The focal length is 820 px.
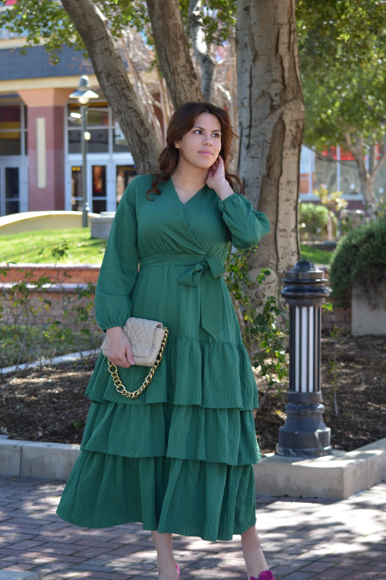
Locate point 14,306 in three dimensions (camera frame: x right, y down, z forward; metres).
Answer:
(-1.68, 0.16, 7.67)

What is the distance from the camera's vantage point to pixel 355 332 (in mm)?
9577

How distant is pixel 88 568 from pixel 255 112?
15.8ft

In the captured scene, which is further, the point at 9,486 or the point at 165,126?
the point at 165,126

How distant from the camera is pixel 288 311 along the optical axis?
26.2ft

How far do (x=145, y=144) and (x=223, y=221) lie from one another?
4237 mm

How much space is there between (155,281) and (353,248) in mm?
6732

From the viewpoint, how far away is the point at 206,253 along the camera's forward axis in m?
3.38

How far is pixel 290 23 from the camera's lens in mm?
7340

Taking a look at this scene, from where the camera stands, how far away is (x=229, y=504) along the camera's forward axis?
10.6ft

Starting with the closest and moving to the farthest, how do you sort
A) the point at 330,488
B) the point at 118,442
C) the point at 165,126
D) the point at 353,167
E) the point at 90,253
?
1. the point at 118,442
2. the point at 330,488
3. the point at 90,253
4. the point at 165,126
5. the point at 353,167

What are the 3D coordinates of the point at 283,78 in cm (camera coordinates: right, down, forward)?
(82, -191, 736)

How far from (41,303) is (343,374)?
468 centimetres

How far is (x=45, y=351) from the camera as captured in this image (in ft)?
26.3

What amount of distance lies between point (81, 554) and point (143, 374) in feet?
4.00

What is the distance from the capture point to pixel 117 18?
10.8 m

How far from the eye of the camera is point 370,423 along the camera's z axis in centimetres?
588

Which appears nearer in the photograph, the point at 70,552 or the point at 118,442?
the point at 118,442

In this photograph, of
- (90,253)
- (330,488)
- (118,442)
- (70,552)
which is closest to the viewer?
(118,442)

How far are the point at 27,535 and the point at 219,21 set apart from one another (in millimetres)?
10523

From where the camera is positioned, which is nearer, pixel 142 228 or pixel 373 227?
pixel 142 228

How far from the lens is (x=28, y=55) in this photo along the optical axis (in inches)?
1228

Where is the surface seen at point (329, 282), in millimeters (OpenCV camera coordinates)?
(1729, -92, 10377)
